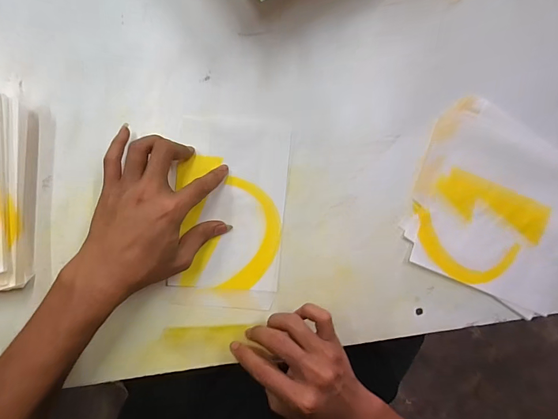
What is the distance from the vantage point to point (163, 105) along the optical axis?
35.8cm

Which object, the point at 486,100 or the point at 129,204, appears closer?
the point at 129,204

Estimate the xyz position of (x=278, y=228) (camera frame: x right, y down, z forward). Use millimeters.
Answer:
(-4, 21, 374)

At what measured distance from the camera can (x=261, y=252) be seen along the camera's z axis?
37.1 centimetres

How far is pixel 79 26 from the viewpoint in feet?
1.14

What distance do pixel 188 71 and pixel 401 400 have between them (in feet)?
4.03

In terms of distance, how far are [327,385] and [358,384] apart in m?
0.06

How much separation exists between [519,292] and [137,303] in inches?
16.92

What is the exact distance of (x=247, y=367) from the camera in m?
0.32

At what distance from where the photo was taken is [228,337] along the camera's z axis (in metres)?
0.35

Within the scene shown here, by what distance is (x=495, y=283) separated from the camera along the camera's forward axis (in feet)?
1.40

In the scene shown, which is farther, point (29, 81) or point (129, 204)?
point (29, 81)

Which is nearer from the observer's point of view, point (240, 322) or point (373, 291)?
point (240, 322)

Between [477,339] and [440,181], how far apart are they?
1.09m

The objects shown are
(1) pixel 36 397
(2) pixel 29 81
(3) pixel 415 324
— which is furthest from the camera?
(3) pixel 415 324

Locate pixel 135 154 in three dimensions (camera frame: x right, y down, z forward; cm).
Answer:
(-12.9, -4.8, 29.5)

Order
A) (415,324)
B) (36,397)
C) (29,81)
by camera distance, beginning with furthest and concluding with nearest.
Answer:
(415,324)
(29,81)
(36,397)

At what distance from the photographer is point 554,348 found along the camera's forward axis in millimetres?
1381

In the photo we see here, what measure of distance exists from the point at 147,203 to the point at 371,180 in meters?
0.25

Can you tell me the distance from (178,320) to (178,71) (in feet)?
0.87

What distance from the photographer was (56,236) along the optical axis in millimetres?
334

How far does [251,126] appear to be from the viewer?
373 mm

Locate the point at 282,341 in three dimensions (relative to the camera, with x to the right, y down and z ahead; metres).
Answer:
(0.001, 0.120, 0.310)
